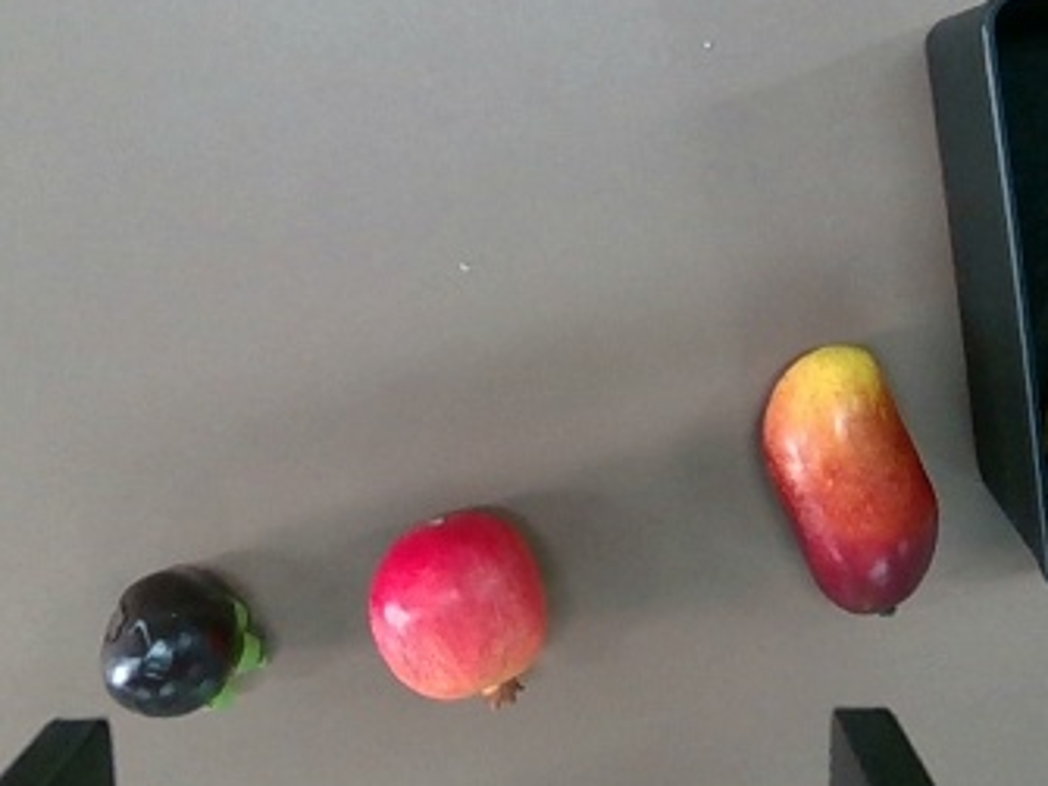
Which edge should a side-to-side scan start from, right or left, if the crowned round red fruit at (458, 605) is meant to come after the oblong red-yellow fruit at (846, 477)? right
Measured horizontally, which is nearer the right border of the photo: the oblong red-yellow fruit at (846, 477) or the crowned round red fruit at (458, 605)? the oblong red-yellow fruit
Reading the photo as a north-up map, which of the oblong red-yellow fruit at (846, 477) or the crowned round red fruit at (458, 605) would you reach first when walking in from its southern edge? the crowned round red fruit
